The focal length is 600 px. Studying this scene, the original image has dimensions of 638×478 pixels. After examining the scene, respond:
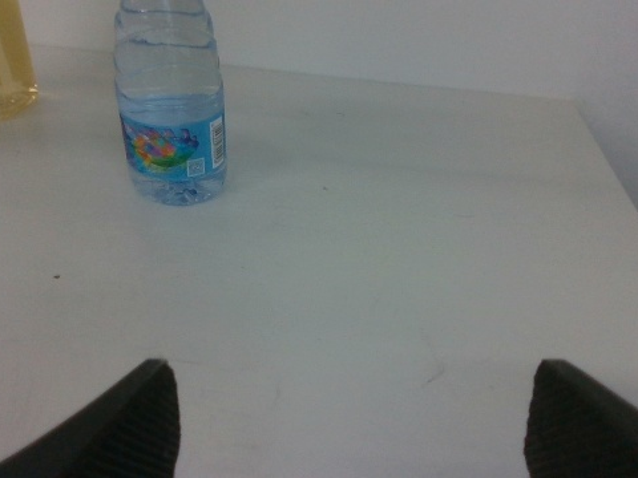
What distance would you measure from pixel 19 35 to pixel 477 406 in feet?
1.435

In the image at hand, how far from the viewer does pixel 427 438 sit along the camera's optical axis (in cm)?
27.3

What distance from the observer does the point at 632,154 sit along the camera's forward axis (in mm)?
630

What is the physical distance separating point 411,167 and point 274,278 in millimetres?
172

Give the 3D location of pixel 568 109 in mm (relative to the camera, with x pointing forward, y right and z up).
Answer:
(583, 242, 126)

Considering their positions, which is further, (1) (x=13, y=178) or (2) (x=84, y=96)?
(2) (x=84, y=96)

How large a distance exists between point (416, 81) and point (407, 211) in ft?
0.770

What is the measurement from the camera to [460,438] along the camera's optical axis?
0.274m

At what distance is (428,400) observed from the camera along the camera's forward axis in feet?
0.951

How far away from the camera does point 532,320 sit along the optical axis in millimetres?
341

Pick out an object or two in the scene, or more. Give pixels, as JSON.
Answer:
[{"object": "water bottle", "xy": [170, 113]}]

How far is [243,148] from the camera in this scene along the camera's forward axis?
47.6cm

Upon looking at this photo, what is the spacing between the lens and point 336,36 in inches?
23.07

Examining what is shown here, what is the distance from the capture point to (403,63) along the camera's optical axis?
59.6 centimetres

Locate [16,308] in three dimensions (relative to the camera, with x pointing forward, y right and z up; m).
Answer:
(0.319, -0.158, -0.037)

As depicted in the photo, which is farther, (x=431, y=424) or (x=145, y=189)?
(x=145, y=189)

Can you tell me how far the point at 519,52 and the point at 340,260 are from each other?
33.7 centimetres

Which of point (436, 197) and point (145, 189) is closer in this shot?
point (145, 189)
